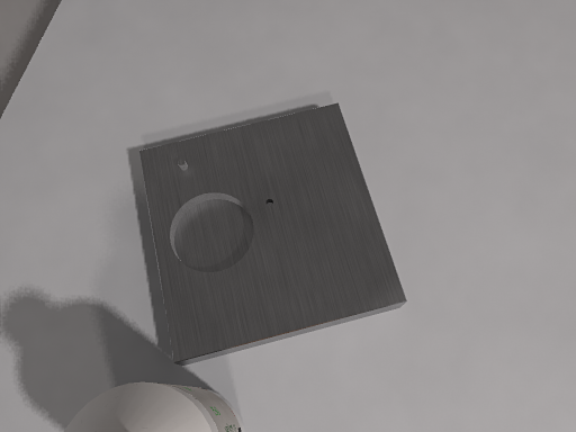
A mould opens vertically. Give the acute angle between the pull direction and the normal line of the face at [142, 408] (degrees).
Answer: 55 deg
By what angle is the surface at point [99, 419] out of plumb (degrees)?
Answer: 35 deg
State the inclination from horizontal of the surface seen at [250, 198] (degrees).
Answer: 1 deg
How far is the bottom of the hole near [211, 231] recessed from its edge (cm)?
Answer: 1.1cm
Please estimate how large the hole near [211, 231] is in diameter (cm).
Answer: 5.1cm
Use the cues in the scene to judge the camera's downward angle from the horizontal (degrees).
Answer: 69 deg
